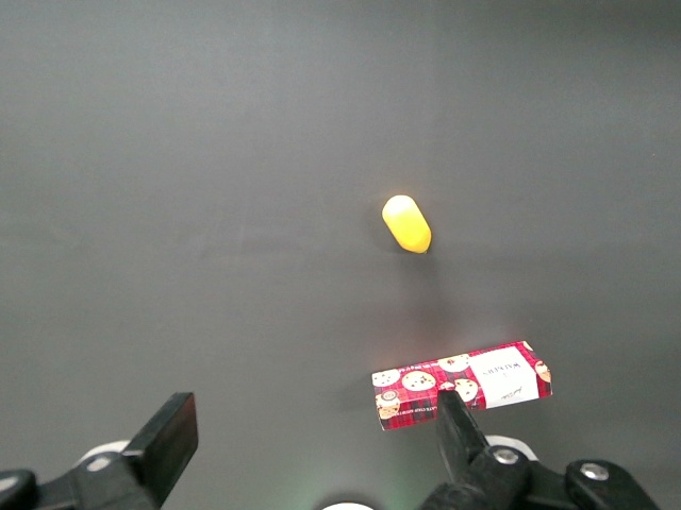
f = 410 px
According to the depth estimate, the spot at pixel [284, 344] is 62 cm from the camera.
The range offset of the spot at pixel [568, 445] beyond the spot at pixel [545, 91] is 12 cm.
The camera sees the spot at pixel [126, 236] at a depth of 59 cm.
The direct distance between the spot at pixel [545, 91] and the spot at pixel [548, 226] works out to 18 cm.
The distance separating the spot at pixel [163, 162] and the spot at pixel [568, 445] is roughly 75 cm.
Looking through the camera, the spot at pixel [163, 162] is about 56 cm away.
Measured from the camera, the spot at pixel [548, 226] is 58 cm away.
